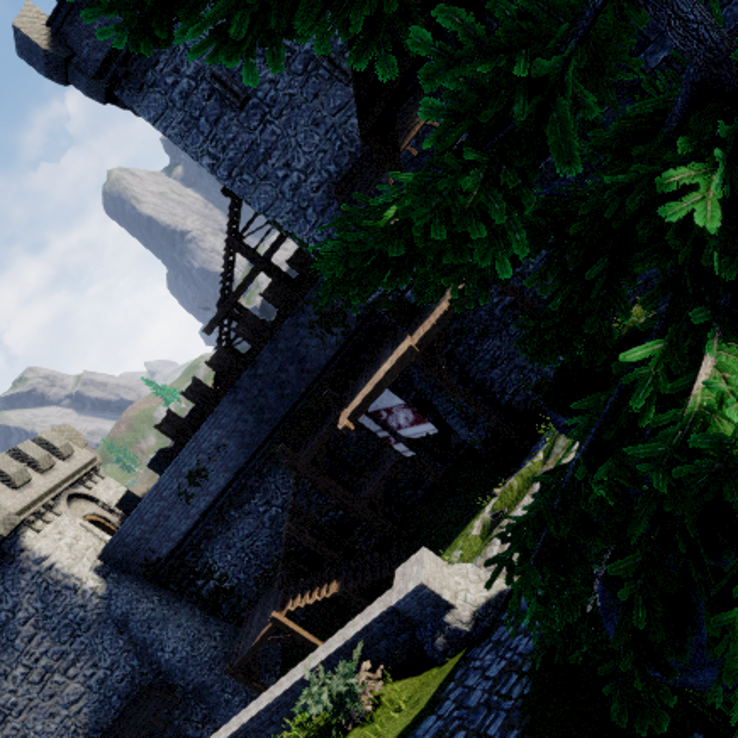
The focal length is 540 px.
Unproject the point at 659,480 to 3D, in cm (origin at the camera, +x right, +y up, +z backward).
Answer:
(80, -31, -146)

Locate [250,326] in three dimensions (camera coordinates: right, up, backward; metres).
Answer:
(-5.36, 1.96, -25.08)

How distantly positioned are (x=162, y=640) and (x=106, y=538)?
6.04m

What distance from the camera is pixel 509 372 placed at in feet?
69.9

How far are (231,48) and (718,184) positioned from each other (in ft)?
5.88

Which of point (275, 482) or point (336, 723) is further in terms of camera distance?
point (275, 482)

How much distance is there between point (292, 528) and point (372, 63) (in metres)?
20.5

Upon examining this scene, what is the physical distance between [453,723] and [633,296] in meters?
16.7

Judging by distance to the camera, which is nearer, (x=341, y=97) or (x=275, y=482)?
(x=341, y=97)

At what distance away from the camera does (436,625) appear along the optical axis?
1138cm

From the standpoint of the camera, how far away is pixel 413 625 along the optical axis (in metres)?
11.9

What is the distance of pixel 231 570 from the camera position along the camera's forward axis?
2752 centimetres

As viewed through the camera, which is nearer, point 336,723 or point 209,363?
point 336,723

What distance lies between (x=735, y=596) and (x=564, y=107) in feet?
6.09

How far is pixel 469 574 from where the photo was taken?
11.9 metres

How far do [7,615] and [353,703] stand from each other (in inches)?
834

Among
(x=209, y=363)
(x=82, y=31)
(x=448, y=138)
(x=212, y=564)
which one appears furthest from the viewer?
(x=212, y=564)

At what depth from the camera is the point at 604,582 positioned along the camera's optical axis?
4.83 metres

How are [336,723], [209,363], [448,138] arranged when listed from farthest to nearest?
1. [209,363]
2. [336,723]
3. [448,138]

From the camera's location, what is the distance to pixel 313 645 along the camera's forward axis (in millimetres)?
22191

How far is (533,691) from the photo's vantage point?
7.84 m

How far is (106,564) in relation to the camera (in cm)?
2677

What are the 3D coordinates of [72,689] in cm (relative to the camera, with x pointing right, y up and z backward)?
(-1326, -1437, -2563)
